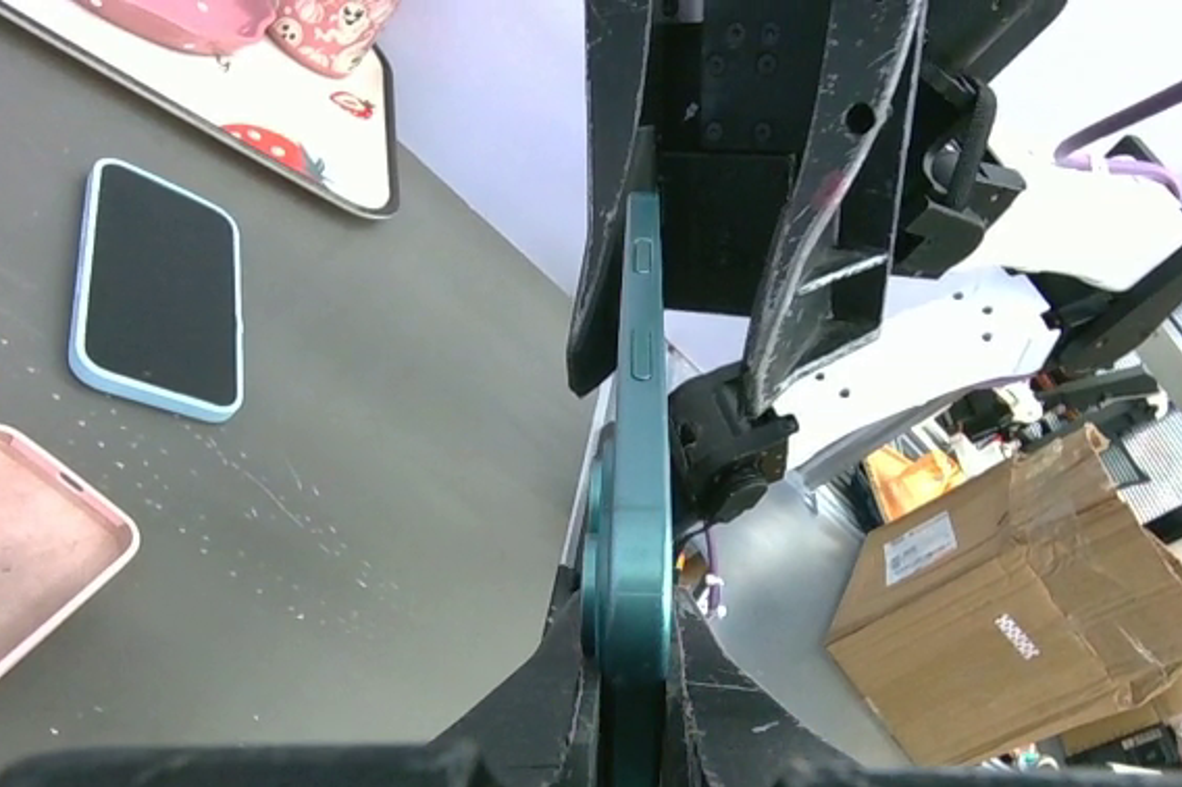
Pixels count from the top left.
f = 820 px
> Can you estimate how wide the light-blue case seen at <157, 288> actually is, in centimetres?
7.9
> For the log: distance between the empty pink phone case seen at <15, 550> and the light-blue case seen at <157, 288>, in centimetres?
16.1
